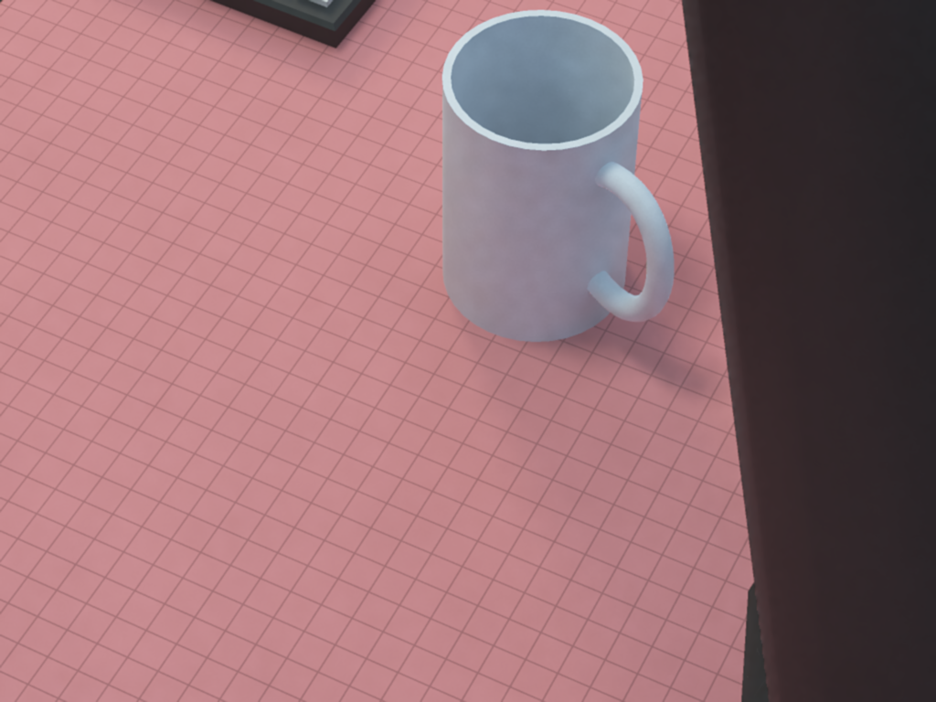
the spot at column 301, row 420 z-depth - 88 centimetres
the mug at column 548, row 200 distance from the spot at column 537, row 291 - 5 centimetres
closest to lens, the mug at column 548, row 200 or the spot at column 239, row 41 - The mug at column 548, row 200
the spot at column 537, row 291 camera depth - 88 centimetres
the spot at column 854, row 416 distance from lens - 49 centimetres
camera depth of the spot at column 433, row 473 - 86 centimetres
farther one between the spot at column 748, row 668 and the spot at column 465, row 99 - The spot at column 465, row 99
